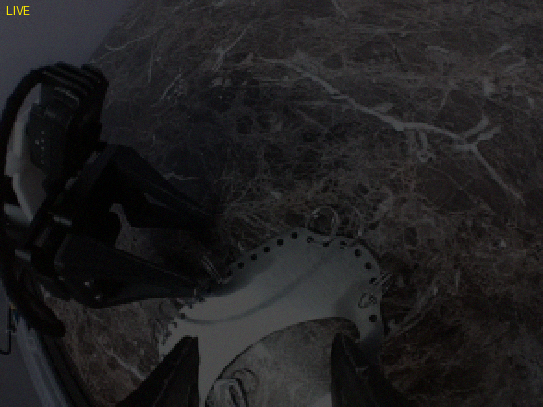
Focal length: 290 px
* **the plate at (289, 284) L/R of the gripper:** Right.
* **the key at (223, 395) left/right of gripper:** Left.
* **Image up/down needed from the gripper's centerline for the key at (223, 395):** Down.
